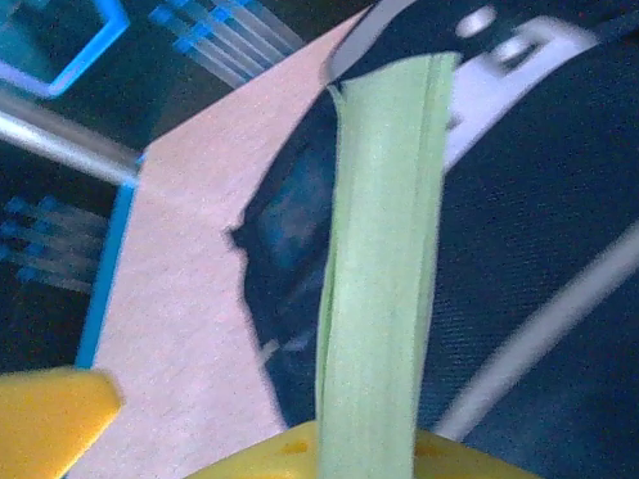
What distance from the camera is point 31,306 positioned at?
74.5 centimetres

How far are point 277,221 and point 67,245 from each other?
539 mm

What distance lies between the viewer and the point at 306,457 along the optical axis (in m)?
0.074

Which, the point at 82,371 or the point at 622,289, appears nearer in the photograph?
the point at 622,289

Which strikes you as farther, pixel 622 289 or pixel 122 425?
pixel 122 425

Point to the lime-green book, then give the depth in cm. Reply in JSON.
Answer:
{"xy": [378, 284], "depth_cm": 5.8}

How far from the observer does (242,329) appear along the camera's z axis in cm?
48.3

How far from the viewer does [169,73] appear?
2.123ft

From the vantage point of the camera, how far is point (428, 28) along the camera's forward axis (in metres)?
0.317

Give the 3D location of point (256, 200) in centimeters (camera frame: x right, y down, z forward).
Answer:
(-5.2, -3.2, 42.5)

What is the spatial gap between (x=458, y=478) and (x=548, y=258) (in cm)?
13.8

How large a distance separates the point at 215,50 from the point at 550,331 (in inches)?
21.04

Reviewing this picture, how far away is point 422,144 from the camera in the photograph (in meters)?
0.064

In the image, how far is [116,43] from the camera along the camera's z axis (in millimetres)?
609

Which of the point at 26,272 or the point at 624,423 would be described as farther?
the point at 26,272

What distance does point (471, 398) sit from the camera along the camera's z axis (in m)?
0.184

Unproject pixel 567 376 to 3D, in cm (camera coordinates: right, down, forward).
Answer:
(8.4, 4.7, 16.2)

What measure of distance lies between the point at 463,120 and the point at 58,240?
705 millimetres
